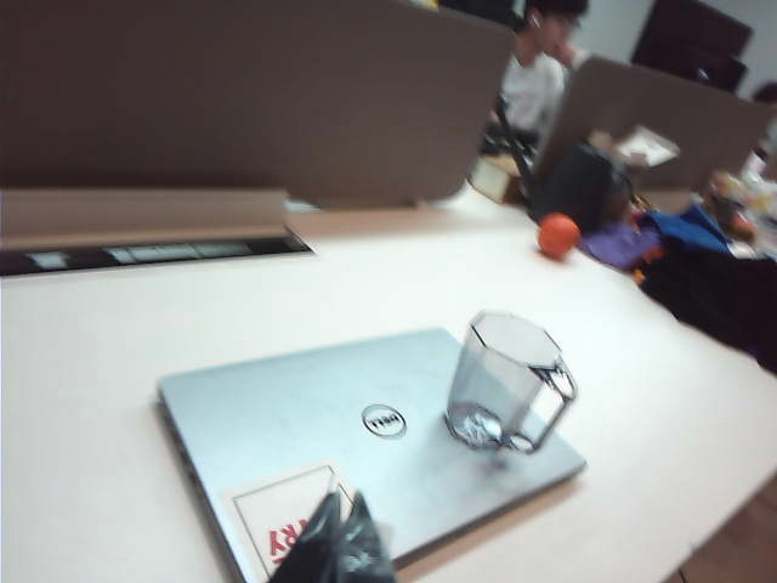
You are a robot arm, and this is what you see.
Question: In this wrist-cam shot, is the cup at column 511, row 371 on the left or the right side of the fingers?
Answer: right

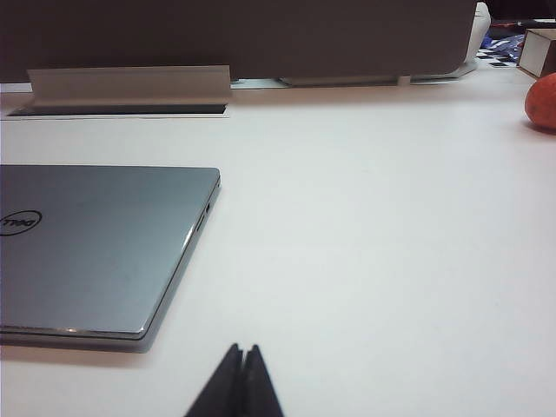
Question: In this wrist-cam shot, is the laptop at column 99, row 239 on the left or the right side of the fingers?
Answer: left

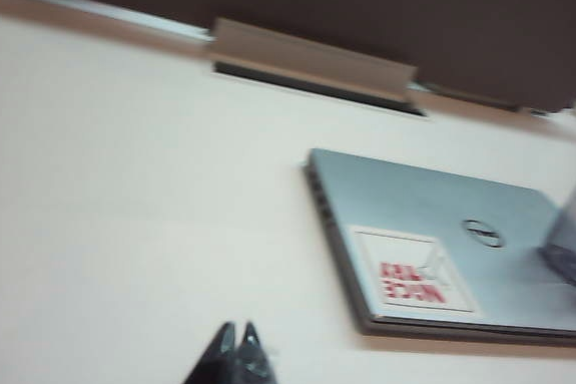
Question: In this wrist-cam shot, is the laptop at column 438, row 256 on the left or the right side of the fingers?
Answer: right

